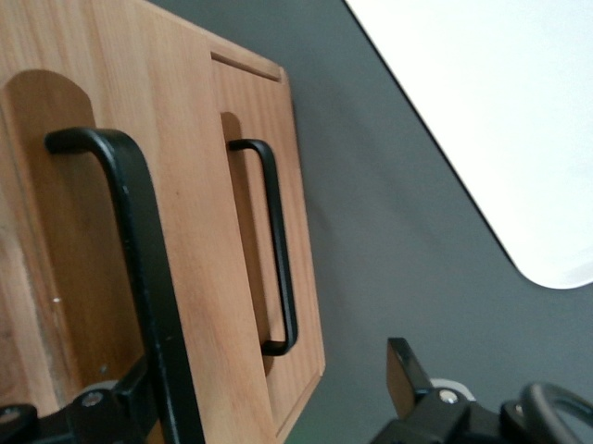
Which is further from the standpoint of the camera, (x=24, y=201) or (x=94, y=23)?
(x=94, y=23)

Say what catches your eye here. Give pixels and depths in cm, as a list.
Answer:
- thin black bar handle (140, 269): 11.6 cm

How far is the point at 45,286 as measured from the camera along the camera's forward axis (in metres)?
0.12

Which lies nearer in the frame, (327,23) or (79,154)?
(79,154)

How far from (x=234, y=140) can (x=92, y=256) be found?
140 mm

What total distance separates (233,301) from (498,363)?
275 mm

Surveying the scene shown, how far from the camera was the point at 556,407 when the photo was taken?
0.10 m

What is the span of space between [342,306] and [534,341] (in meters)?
0.18

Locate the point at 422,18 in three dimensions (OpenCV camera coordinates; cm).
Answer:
(10.6, -17.8, 30.9)

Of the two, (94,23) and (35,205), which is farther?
(94,23)

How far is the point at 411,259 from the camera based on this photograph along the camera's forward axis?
35.2cm

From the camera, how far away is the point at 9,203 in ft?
0.38

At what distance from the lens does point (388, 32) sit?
32.1 cm

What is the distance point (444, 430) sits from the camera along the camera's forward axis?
0.256 feet

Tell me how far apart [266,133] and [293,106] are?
0.08m

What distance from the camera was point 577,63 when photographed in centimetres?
27.5

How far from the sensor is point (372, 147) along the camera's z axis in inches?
13.62

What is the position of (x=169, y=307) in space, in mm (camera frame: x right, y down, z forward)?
(-47, 30, 126)
